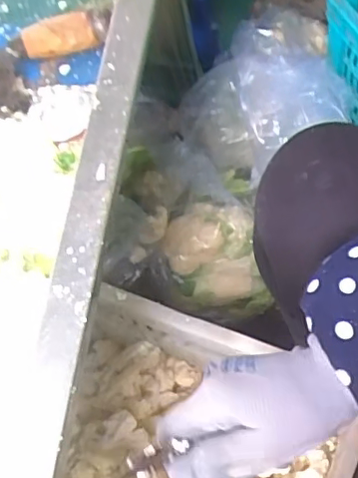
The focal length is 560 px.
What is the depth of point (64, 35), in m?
0.489
